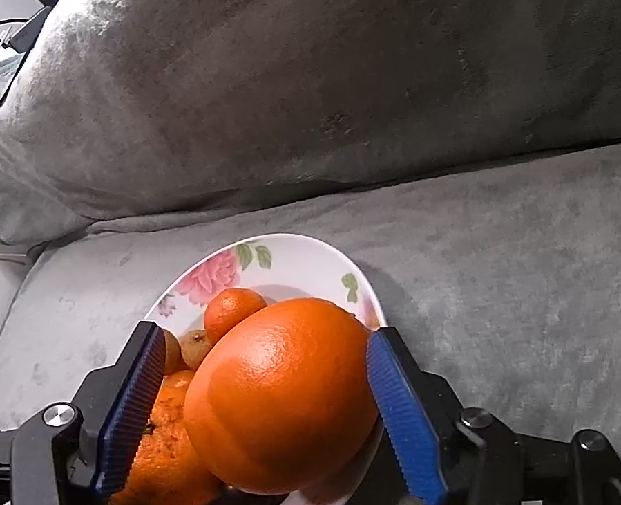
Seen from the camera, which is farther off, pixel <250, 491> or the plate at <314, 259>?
The plate at <314, 259>.
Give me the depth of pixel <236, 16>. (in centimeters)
18.1cm.
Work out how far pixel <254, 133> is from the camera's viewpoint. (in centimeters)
24.9cm.
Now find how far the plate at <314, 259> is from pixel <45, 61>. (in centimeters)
23.2cm.
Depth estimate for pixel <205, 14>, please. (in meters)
0.182m.
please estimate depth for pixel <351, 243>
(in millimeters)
246mm.
